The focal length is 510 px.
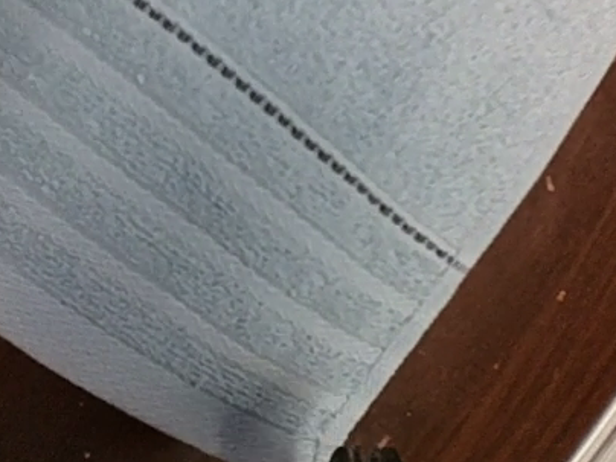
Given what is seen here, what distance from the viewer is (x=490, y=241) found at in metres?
0.119

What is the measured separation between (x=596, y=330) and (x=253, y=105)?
0.410ft

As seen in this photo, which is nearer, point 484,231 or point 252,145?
point 252,145

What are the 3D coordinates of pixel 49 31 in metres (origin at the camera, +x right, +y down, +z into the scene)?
(-0.048, -0.035, 0.081)

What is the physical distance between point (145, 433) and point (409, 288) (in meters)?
0.070

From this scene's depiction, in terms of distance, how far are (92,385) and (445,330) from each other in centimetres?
8.5

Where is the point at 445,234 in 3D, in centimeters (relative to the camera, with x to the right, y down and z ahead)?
(3.2, 0.1, 11.5)

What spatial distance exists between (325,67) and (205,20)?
2.6 cm

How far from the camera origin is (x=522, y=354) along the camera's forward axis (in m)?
0.134

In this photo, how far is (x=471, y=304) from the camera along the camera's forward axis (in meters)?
0.125

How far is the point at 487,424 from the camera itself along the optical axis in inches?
5.38

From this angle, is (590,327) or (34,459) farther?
(590,327)

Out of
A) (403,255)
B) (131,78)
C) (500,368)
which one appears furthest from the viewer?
(500,368)

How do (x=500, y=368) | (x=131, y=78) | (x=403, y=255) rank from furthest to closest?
(x=500, y=368) → (x=403, y=255) → (x=131, y=78)

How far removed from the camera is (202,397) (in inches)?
4.14

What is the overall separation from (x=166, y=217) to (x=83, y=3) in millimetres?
43

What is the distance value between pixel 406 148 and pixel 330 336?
0.044 m

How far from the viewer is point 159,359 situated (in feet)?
0.328

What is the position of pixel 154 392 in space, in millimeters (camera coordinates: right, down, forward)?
(-33, 34, 102)

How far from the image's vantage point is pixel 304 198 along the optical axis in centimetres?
10.2

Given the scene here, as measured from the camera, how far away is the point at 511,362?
0.439ft

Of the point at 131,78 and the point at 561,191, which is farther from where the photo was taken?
the point at 561,191

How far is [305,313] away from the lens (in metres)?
0.108
